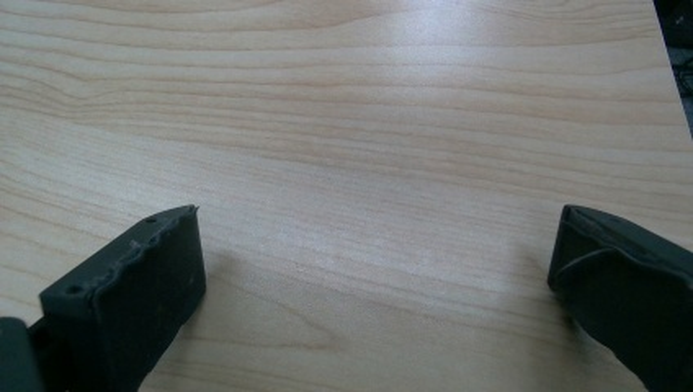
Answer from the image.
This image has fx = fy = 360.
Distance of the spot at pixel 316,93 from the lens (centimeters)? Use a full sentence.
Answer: The range from the camera to the spot at pixel 316,93 is 13.6 cm.
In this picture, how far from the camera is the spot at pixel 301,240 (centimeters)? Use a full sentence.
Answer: From where the picture was taken, the spot at pixel 301,240 is about 10.8 cm away.
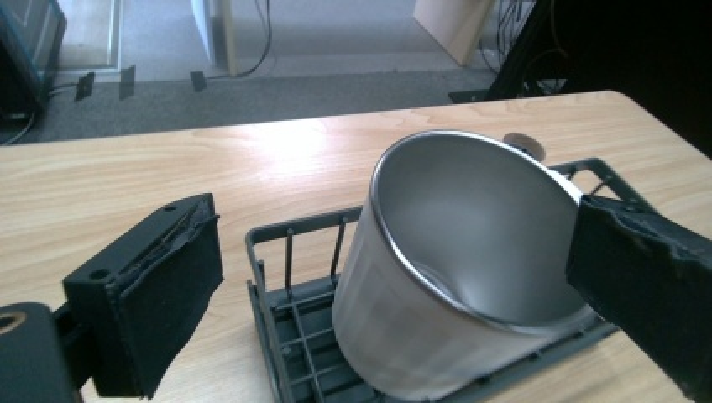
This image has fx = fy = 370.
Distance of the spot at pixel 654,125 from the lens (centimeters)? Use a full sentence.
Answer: The range from the camera to the spot at pixel 654,125 is 49.1 cm.
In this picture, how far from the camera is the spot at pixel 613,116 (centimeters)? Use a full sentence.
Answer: From where the picture was taken, the spot at pixel 613,116 is about 49.0 cm away.
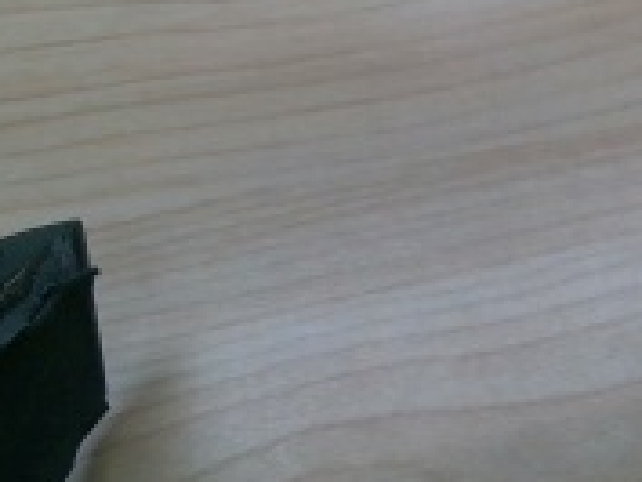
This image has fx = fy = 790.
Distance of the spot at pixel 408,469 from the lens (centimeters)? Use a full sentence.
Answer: The range from the camera to the spot at pixel 408,469 is 10.5 cm.
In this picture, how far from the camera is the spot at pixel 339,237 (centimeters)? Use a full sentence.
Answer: From where the picture was taken, the spot at pixel 339,237 is about 12.1 cm away.
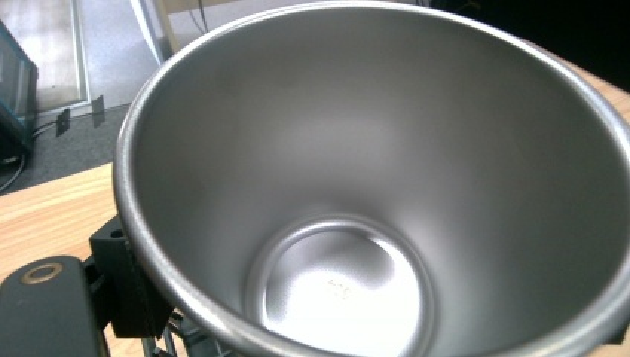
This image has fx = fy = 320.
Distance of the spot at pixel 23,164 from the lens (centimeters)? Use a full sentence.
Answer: The range from the camera to the spot at pixel 23,164 is 119.3 cm.
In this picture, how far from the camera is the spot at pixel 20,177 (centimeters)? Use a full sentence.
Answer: From where the picture was taken, the spot at pixel 20,177 is about 116.2 cm away.
